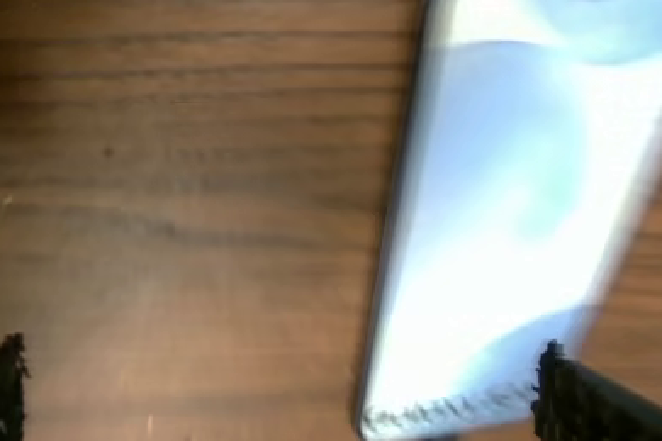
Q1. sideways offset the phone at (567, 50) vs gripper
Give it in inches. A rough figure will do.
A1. It comes to 3 in right.

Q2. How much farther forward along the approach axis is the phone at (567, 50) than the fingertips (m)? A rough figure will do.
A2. About 0.06 m.

